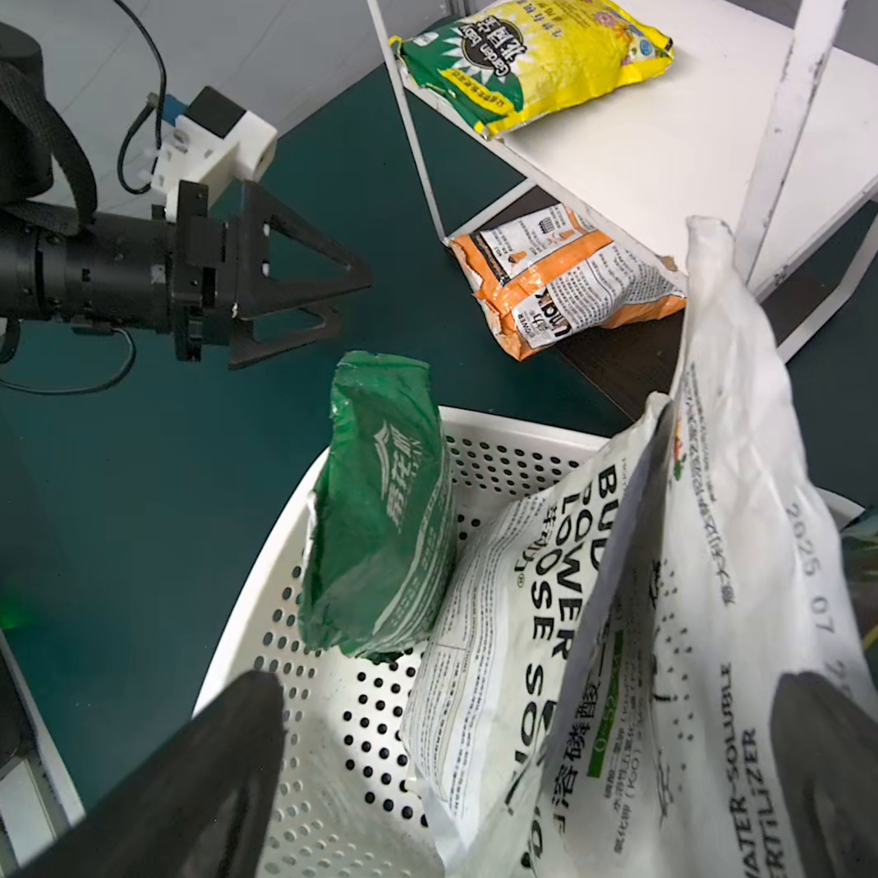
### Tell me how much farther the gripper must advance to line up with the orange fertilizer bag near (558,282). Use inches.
The orange fertilizer bag near (558,282): 13.7 inches.

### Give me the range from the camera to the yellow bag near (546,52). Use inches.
Roughly 12.6 inches.

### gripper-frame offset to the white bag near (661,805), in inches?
Using the gripper's own axes, the move from the fingertips to the white bag near (661,805) is 1.8 inches to the right, 3.6 inches down and 1.5 inches forward.

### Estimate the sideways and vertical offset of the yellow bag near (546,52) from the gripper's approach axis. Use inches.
Move 0.6 inches to the right and 4.4 inches up.

